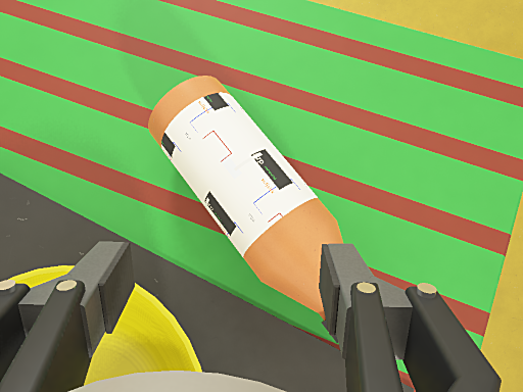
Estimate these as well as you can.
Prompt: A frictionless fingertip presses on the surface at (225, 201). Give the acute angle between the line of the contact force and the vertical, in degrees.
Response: 38

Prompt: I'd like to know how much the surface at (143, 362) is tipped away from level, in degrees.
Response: 10

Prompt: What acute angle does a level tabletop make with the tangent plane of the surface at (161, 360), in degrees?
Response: 39

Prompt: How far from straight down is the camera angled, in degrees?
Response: 16

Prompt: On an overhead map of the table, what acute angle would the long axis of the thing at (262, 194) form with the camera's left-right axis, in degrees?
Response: 53

